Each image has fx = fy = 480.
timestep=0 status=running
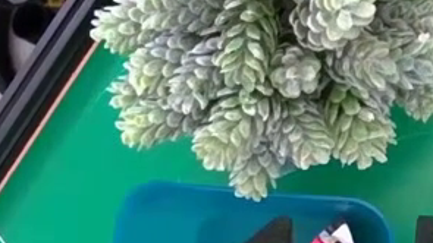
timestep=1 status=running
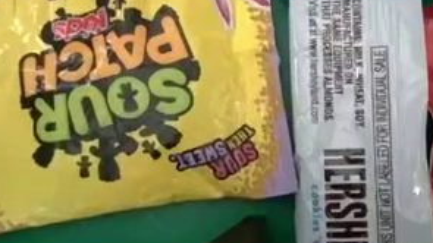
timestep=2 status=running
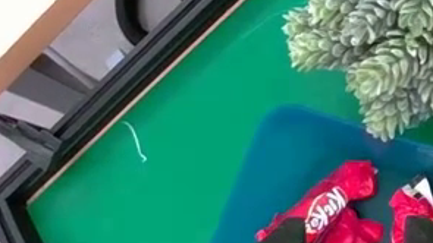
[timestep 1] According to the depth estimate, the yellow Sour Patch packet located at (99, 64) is 11.1 cm from the camera.
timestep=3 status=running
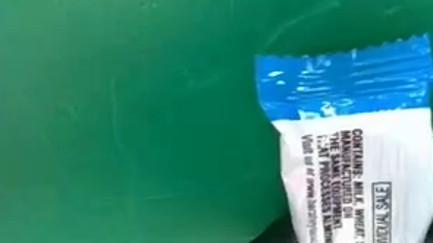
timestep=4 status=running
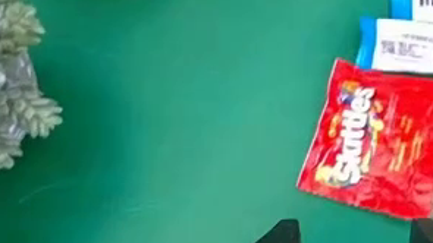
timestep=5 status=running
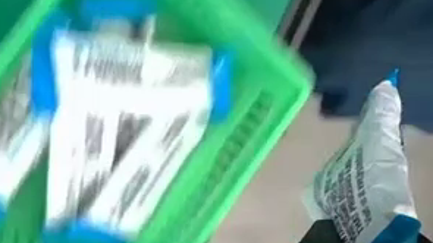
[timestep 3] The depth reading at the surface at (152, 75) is 9.5 cm.
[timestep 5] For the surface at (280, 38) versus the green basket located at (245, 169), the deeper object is the surface at (280, 38).
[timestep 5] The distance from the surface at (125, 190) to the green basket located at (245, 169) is 6.1 cm.
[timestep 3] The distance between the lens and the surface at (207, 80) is 9.3 cm.
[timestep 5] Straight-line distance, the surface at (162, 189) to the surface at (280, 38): 10.8 cm.
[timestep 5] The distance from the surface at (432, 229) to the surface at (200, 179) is 178.1 cm.
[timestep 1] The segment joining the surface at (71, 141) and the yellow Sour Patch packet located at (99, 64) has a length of 1.8 cm.
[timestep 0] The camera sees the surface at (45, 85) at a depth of 33.7 cm.
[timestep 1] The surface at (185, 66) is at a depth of 10.9 cm.
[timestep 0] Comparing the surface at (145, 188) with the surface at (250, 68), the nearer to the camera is the surface at (250, 68).
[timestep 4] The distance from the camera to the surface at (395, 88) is 26.4 cm.
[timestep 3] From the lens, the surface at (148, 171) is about 10.1 cm away.
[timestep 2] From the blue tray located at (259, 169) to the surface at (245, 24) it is 14.2 cm.
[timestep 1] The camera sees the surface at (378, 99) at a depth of 9.9 cm.
